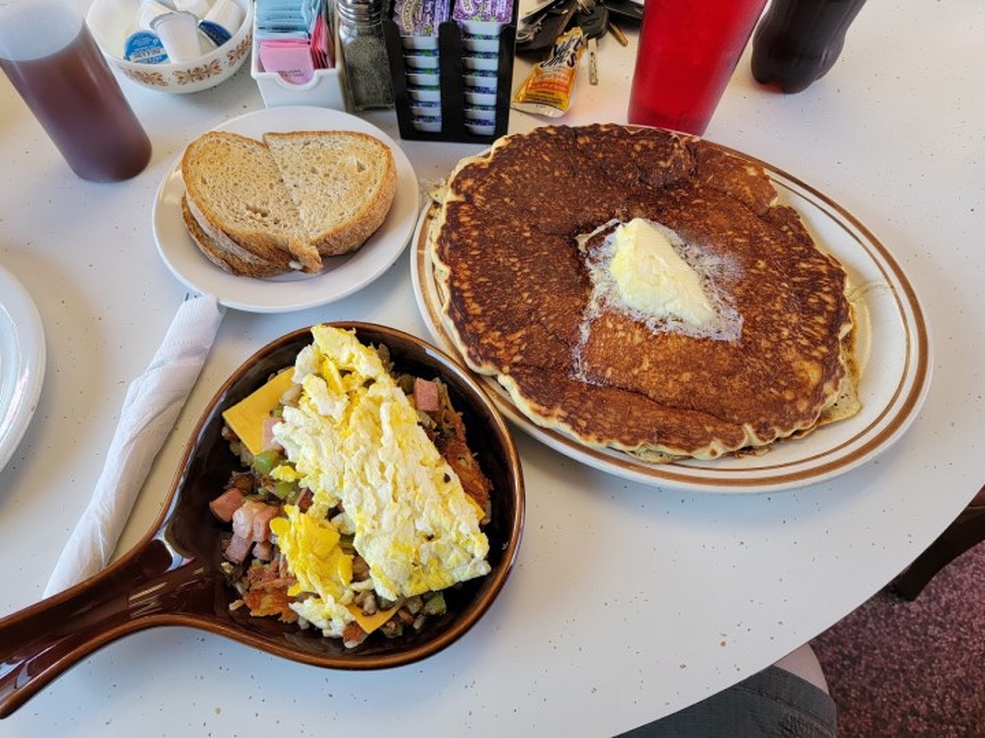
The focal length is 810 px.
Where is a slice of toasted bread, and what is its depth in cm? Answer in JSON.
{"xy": [245, 204], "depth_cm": 50.0}
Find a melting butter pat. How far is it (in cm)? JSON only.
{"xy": [655, 275], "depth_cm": 45.0}
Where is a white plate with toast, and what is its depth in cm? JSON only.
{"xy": [297, 282], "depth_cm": 48.6}
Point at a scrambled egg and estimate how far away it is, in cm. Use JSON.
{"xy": [370, 487], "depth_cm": 37.4}
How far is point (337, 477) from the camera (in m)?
0.376
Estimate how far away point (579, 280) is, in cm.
46.9
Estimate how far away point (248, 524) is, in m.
0.386
